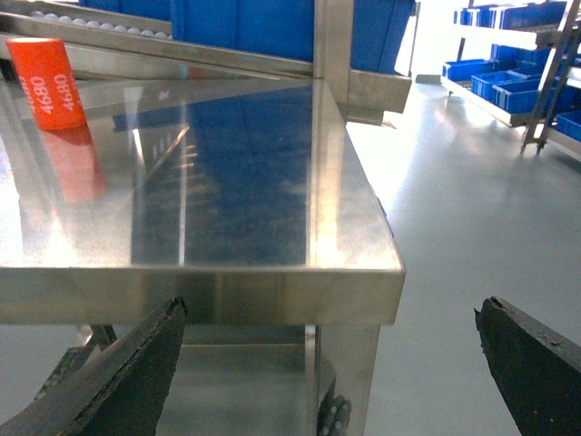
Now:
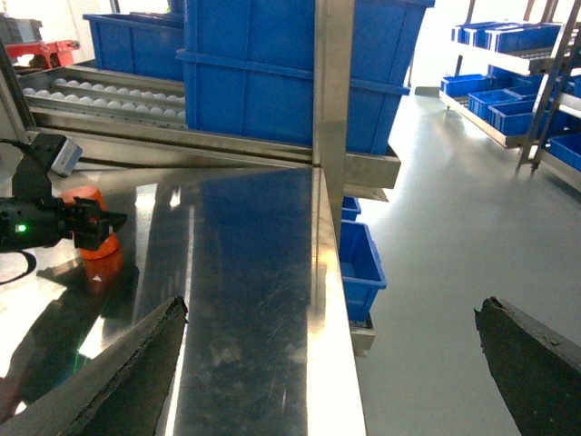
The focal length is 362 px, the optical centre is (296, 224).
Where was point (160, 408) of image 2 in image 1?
on the gripper
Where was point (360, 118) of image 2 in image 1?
[367, 29]
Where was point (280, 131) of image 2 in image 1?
[276, 46]
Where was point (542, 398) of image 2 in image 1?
on the gripper
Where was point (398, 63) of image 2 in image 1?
out of view
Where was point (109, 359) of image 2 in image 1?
on the gripper
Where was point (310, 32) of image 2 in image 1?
out of view
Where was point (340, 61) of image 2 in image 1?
out of view
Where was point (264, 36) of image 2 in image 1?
out of view
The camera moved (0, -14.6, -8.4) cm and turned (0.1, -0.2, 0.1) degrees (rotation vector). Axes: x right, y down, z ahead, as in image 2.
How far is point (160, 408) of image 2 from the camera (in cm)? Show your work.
In image 1: it moves with the camera, so can't triangulate
Depth ~ 8.7 cm
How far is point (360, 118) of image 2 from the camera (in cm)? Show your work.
In image 1: (367, 29)
Lens distortion: small
With the camera's turn undone = (367, 29) rotated by (-0.1, 0.2, -0.1) degrees = (368, 30)
Disparity in y = 30 - 118 = -88 px
Pixels from centre = 30 - 224 = -194 px
Depth = (focal length * move down - pixels from centre * move ahead) / disparity = (362 * (-14.6) - (-194) * (-8.4)) / (-88) = (-5285.2 - 1629.6) / (-88) = -6914.8 / (-88) = 78.6 cm
